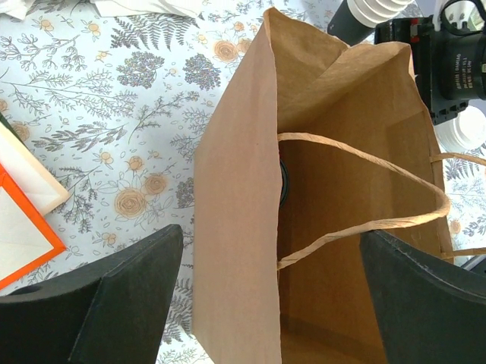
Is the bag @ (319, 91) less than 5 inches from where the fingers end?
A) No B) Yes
A
